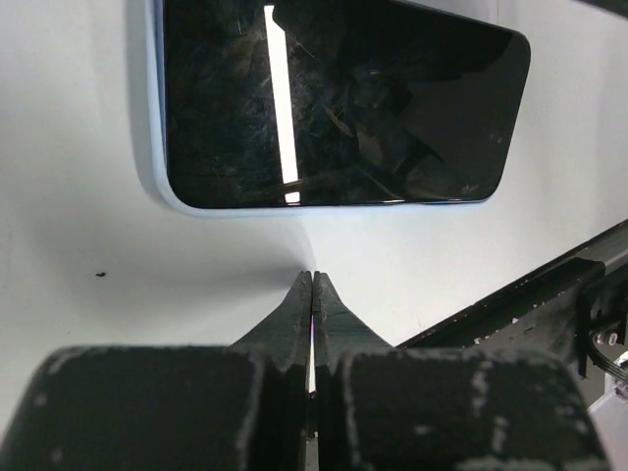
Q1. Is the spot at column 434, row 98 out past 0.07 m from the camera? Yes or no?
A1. Yes

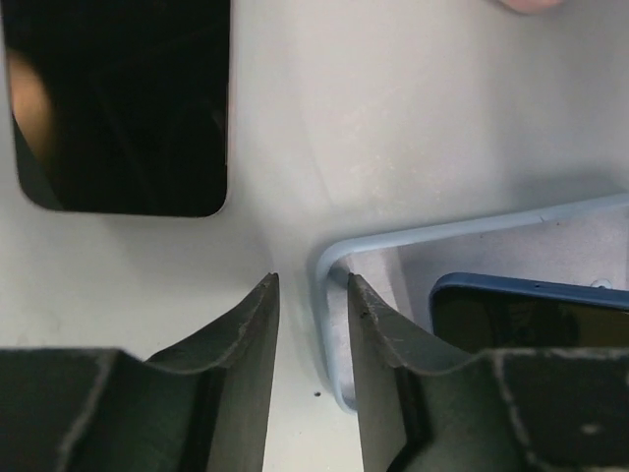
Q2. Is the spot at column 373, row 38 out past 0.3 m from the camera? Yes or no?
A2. No

